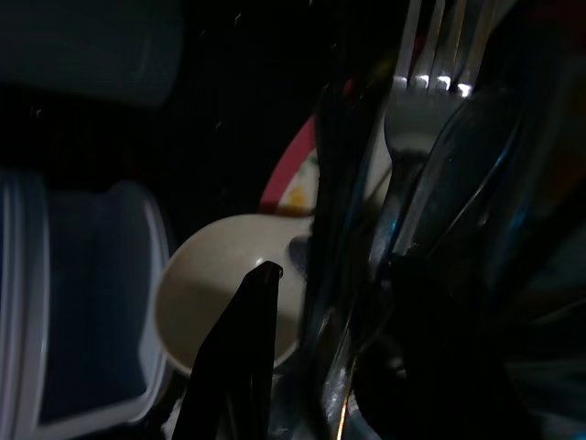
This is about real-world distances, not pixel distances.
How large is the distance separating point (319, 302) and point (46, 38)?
0.857 ft

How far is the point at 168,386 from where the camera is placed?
291mm

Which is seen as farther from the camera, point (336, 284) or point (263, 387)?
point (336, 284)

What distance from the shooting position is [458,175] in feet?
0.33

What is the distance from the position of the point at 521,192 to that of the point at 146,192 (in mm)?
291

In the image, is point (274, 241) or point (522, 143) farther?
point (274, 241)

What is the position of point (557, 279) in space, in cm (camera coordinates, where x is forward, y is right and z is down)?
(9.7, 6.9, 1.5)

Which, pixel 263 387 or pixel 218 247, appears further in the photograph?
pixel 218 247

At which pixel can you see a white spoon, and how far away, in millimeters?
[215,285], 192 millimeters

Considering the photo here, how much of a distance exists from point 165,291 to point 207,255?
2.6 cm

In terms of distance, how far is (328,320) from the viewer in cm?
11.4

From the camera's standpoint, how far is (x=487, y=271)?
101 millimetres

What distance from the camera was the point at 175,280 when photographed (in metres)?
0.18

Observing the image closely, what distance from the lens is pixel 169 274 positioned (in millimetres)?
181

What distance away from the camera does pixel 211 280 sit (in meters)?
0.19

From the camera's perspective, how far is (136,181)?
0.34m

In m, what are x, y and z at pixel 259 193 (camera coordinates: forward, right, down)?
(0.219, -0.021, -0.016)

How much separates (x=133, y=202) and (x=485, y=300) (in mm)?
295
